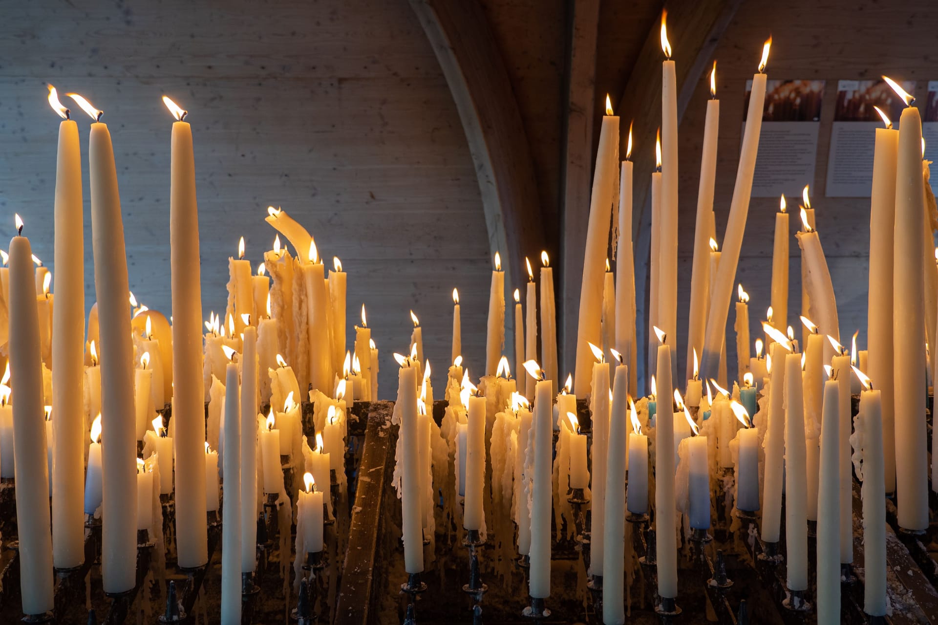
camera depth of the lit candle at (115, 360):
906 mm
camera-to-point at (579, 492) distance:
1077 mm
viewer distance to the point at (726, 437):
1086 mm
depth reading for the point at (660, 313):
1176 mm
